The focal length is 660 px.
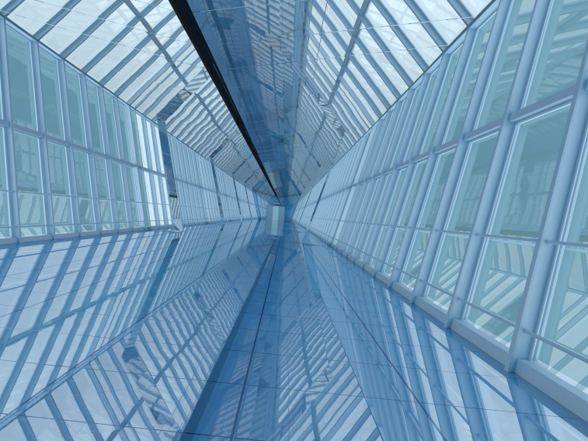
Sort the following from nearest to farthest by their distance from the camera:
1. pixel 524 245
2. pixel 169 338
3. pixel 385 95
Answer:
pixel 169 338
pixel 385 95
pixel 524 245

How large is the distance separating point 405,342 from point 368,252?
917 cm

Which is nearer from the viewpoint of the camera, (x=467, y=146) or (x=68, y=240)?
(x=467, y=146)

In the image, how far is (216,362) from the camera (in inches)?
192

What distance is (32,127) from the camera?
105 ft

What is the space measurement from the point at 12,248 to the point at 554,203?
9489mm

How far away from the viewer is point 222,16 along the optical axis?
923 cm

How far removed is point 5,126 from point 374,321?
930 centimetres

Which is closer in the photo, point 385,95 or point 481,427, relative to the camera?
point 481,427

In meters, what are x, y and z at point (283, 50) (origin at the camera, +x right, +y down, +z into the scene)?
(-0.19, -2.98, 11.74)

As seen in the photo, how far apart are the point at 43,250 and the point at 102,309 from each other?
20.8 feet

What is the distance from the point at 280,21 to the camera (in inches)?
387

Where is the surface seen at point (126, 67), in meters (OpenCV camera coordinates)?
(-4.10, -3.55, 15.73)

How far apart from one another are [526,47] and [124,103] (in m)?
19.7

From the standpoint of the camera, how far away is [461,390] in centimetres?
480

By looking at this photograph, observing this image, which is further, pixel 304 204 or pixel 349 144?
pixel 304 204

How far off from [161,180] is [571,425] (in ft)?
75.0

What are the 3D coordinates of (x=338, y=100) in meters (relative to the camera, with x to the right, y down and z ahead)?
(1.25, -3.20, 18.35)

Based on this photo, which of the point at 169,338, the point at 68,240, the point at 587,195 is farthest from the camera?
the point at 587,195

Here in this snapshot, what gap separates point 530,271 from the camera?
5.57 meters

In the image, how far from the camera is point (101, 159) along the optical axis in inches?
1383

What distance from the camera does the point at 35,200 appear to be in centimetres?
3065

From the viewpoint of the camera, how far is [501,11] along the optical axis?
9.55 metres
